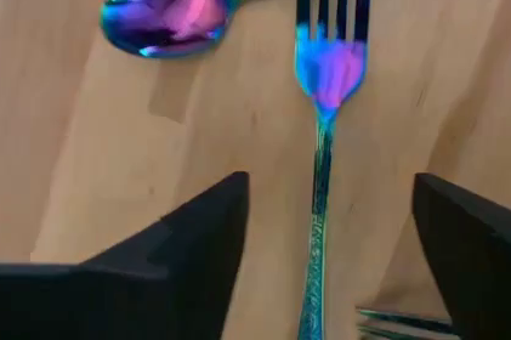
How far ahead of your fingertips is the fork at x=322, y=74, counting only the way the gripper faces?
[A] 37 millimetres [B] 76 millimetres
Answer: A
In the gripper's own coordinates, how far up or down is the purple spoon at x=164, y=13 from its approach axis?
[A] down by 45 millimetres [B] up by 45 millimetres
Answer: B
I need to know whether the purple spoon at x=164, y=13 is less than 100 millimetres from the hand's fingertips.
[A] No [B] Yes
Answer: B
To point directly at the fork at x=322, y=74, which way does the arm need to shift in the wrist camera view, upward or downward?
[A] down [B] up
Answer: B
